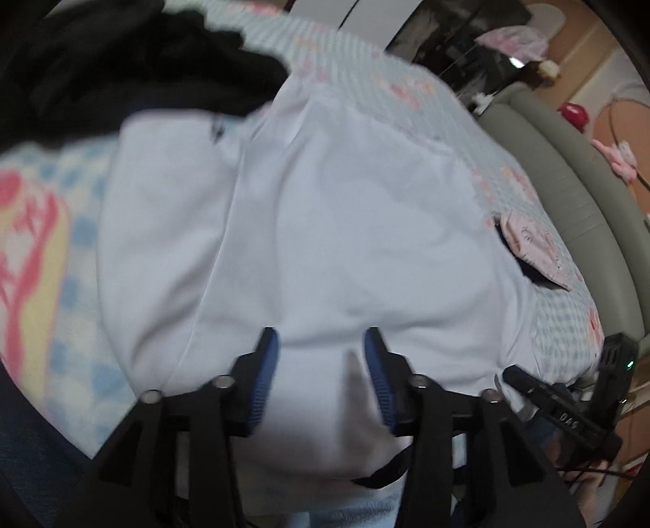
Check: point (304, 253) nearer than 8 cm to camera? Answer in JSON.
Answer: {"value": false}
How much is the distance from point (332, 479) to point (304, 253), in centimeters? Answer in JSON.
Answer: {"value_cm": 12.7}
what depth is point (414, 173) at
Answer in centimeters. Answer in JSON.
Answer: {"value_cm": 29.5}
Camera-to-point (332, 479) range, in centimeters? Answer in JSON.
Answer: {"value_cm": 9.4}
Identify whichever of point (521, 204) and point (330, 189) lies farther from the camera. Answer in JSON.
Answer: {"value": "point (521, 204)"}
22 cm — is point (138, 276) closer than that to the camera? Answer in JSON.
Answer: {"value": true}
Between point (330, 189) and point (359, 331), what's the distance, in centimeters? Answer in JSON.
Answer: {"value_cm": 10.8}
